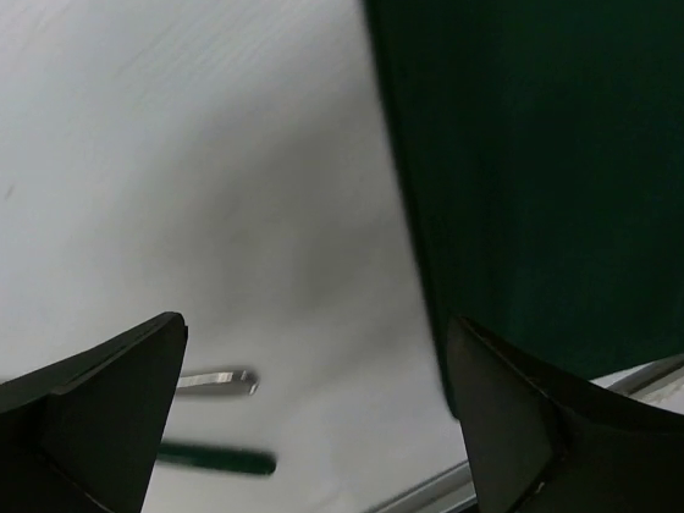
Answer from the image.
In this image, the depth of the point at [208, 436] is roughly 27 centimetres.
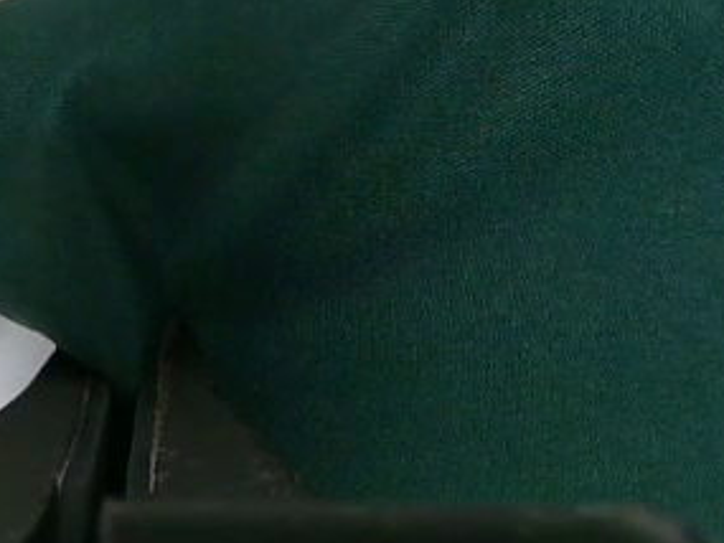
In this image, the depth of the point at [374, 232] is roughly 14 centimetres.
